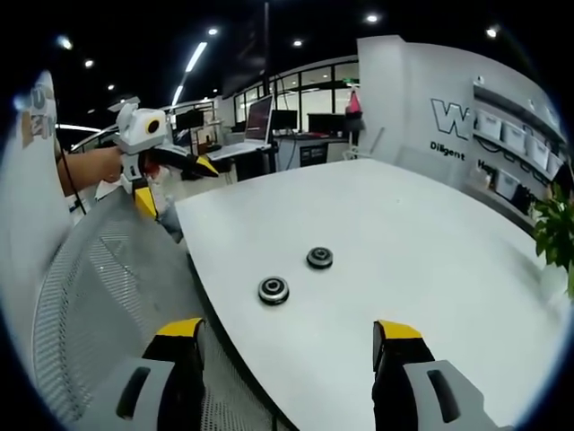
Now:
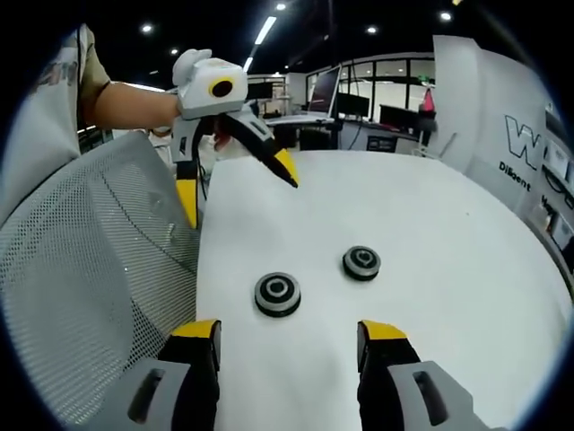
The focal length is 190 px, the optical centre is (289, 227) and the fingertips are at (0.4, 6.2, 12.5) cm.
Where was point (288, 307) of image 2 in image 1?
[282, 297]
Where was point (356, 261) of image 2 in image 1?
[316, 257]
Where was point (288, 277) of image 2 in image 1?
[277, 278]
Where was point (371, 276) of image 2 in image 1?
[328, 264]
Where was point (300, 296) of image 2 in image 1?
[288, 288]
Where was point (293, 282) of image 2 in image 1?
[282, 280]
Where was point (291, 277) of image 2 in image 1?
[279, 277]
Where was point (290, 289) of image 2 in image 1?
[281, 285]
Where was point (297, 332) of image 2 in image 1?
[291, 315]
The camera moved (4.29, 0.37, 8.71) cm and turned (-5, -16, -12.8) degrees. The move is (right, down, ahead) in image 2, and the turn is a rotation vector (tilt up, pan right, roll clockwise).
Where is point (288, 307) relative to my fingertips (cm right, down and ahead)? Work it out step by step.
In image 1: (282, 297)
Lens distortion: small
Without the rotation = (282, 297) rotated by (5, 16, 12.8) degrees = (321, 282)
Parallax in x = 321 - 288 = 33 px
Pixels from centre = 321 - 289 = 32 px
Depth = (focal length * move right - pixels from centre * move ahead) / parallax = (190 * 4.29 - 32 * 8.71) / 33 = (815.1 - 278.72) / 33 = 536.38 / 33 = 16.3 cm
Right of the camera ~ -0.1 cm
Down from the camera ~ 7.3 cm
From the fingertips = (right, down, depth) - fingertips = (-0.1, 7.3, 16.3) - (0.4, 6.2, 12.5) = (-0.5, 1.1, 3.8) cm
Between the fingers? no
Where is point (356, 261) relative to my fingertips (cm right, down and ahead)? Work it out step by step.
In image 1: (316, 257)
Lens distortion: too large to triangulate
Estimated depth ~ 19.1 cm
Right of the camera ~ 7.1 cm
Down from the camera ~ 3.6 cm
From the fingertips = (right, down, depth) - fingertips = (7.1, 3.6, 19.1) - (0.4, 6.2, 12.5) = (6.7, -2.6, 6.6) cm
Between the fingers? no
